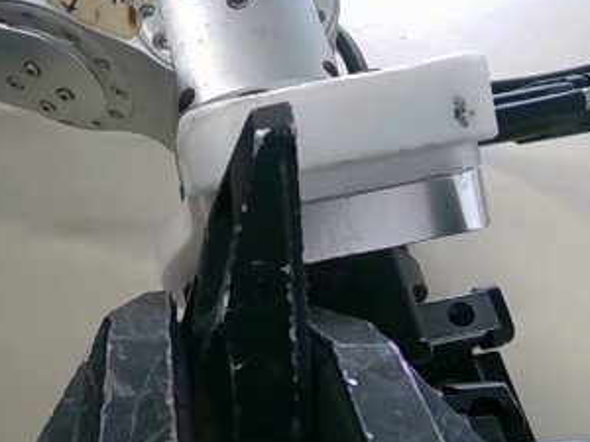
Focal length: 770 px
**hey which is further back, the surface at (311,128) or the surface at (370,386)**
The surface at (311,128) is more distant.

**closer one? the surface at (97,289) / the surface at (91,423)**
I'd say the surface at (91,423).

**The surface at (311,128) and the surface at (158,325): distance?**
The distance is about 2.1in.

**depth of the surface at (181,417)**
Roughly 2.6in from the viewpoint.

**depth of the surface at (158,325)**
3.0in.

